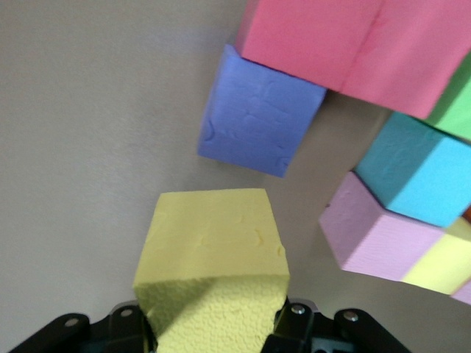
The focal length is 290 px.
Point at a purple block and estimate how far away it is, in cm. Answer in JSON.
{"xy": [373, 240], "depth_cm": 21.6}
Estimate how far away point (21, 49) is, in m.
0.192
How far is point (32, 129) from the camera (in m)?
0.220
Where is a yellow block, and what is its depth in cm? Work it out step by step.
Position in the image: (211, 279)
Endpoints: (137, 271), (288, 271)
Size in the image = 288 - 137 = 151 px
True size ≈ 5.9 cm
Distance from the camera = focal length · true size / size in the image = 290 · 5.9 / 151 = 11.3 cm
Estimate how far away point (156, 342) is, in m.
0.120
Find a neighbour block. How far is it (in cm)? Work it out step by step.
Position in the image: (416, 168)
Endpoints: (400, 212), (438, 131)
Size in the image = √((438 - 400)² + (212 - 131)²) = 89 px
True size ≈ 6.1 cm
Distance from the camera = focal length · true size / size in the image = 290 · 6.1 / 89 = 19.9 cm
